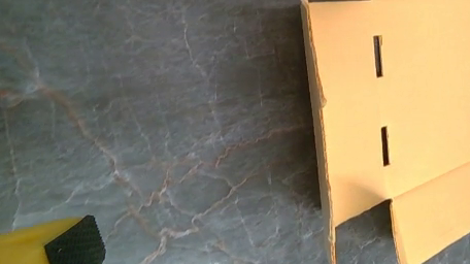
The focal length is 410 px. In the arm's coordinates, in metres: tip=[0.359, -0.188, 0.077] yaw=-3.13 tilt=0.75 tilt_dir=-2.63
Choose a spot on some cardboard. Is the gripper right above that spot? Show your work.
Cardboard: at (433, 73)
Going straight down, the gripper lands at: (182, 170)
Error right in the picture ≈ 0.143 m
Error up in the picture ≈ 0.025 m
Picture right, in the arm's axes = (cos(yaw), sin(yaw)) = (cos(-3.13), sin(-3.13)) = (-1.000, -0.012)
Picture up, in the arm's axes = (-sin(yaw), cos(yaw)) = (0.012, -1.000)
Move = error right * picture right + error up * picture up = 0.143 * (-1.000, -0.012) + 0.025 * (0.012, -1.000) = (-0.143, -0.027) m
Goal = tip + move = (0.359, -0.188) + (-0.143, -0.027) = (0.216, -0.215) m
Distance to move = sqrt((-0.143)^2 + (-0.027)^2) = 0.146 m
Lined up (within 0.02 m)? 0.146 >= 0.02, so no
